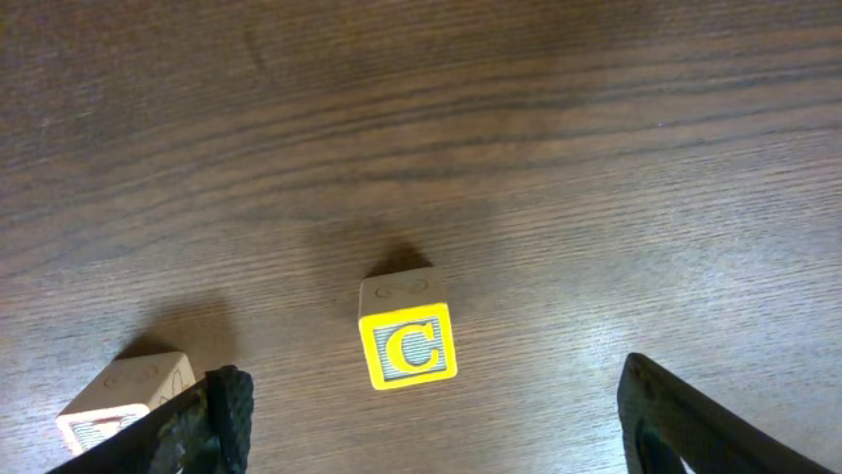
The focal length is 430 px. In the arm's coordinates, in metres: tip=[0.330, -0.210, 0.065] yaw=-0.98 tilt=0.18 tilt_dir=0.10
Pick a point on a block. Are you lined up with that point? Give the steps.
Block: pixel (404, 314)
Spot straight below the gripper: (406, 294)
Error right in the picture ≈ -0.001 m
Error up in the picture ≈ -0.004 m
Picture right, in the arm's axes = (cos(yaw), sin(yaw)) = (cos(-0.98), sin(-0.98)) = (0.557, -0.830)
Picture up, in the arm's axes = (-sin(yaw), cos(yaw)) = (0.830, 0.557)
Move = error right * picture right + error up * picture up = -0.001 * (0.557, -0.830) + (-0.004) * (0.830, 0.557) = (-0.004, -0.001) m
New position = tip + move = (0.330, -0.210) + (-0.004, -0.001) = (0.326, -0.211) m
Length of the move = sqrt((-0.004)^2 + (-0.001)^2) = 0.004 m
Lined up (within 0.02 m)? 0.004 < 0.02, so yes
